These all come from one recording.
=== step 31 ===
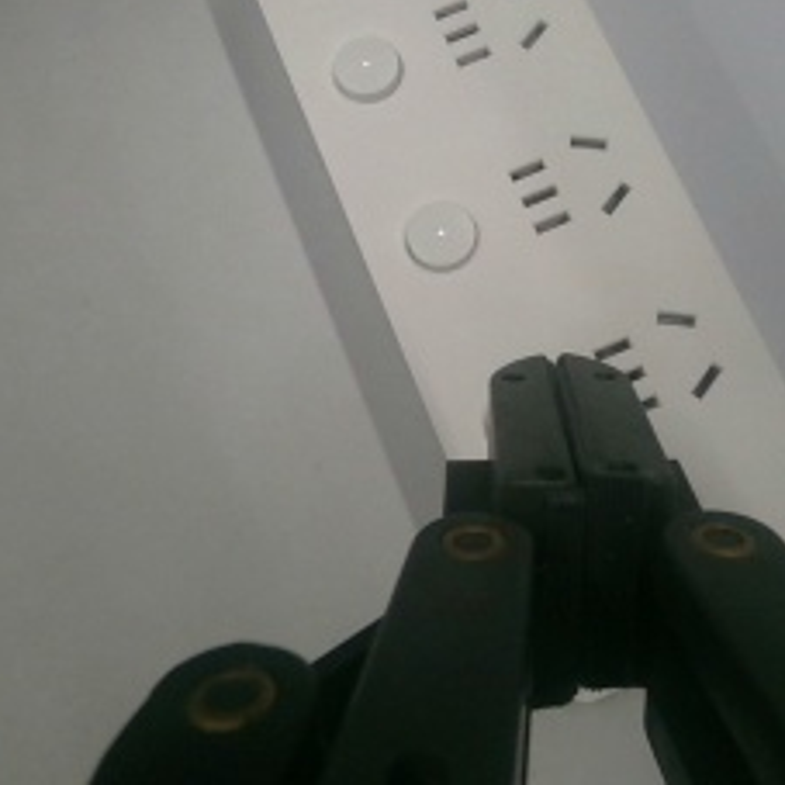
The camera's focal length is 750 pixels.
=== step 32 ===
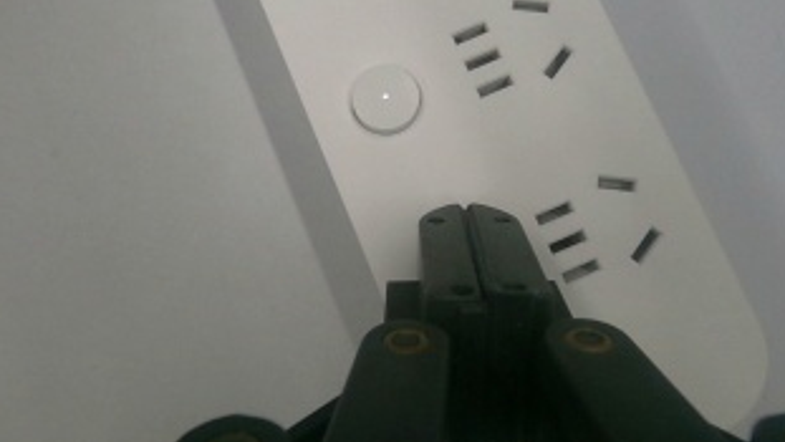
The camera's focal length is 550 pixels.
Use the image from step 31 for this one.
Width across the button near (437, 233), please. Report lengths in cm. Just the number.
1.4
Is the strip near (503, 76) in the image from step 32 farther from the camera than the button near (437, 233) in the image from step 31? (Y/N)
N
